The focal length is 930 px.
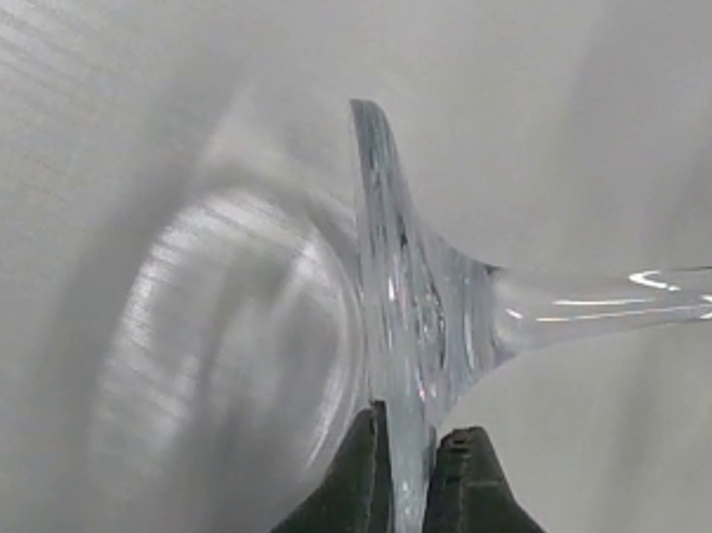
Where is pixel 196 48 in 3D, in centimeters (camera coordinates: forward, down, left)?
(17.1, -3.8, 2.7)

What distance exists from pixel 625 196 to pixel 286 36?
8.8 centimetres

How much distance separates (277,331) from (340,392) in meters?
0.017

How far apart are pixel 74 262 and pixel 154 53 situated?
0.128 feet

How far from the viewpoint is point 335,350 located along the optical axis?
0.176 m

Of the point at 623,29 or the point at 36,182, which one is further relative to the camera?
the point at 623,29

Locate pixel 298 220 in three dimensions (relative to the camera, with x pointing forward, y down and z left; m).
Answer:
(0.176, -0.008, 0.010)

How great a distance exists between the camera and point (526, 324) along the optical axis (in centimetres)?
16.4

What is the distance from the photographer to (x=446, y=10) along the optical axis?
19.6 centimetres

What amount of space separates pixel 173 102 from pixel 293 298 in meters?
0.040

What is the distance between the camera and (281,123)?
0.176m

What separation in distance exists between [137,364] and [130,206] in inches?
1.05

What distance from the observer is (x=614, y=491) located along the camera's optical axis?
203 millimetres

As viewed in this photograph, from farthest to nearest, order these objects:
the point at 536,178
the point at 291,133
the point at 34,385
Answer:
the point at 536,178 > the point at 291,133 > the point at 34,385

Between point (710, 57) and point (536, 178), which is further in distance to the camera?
point (710, 57)

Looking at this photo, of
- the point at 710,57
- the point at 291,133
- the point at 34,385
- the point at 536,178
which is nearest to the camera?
the point at 34,385

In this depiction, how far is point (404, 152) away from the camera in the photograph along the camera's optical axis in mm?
188

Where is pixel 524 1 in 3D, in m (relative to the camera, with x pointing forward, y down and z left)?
(0.207, -0.059, -0.038)

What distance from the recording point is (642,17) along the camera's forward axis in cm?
22.3

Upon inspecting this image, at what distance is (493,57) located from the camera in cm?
20.1

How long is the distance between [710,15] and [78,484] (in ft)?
0.618

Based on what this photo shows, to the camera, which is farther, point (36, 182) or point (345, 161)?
point (345, 161)

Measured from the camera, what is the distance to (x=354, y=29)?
186 mm
